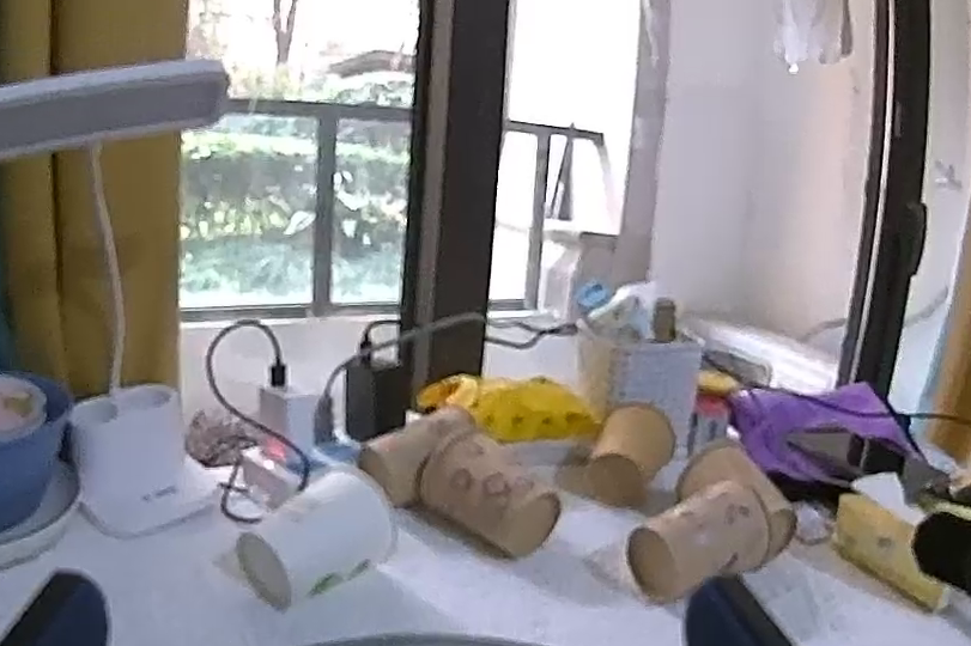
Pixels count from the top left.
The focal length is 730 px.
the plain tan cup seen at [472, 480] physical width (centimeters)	6.0
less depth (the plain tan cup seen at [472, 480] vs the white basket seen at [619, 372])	plain tan cup
